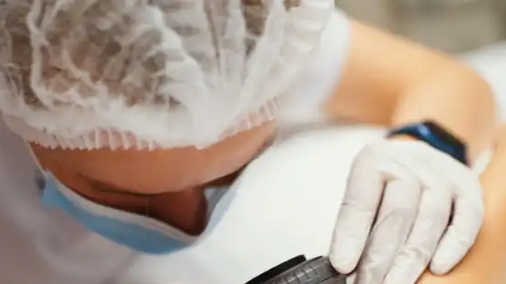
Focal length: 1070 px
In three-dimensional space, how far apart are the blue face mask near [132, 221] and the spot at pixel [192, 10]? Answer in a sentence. Taking depth into account, the blue face mask near [132, 221] and the spot at pixel [192, 10] are 0.195 m apart.
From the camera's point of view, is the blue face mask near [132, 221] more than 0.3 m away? Yes
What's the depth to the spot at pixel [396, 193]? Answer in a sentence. The camera depth at the spot at pixel [396, 193] is 0.663 m.
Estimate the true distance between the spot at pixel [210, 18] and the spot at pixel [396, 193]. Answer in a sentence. A string stretched from the spot at pixel [210, 18] to the spot at pixel [396, 193] would measure 0.171 m.
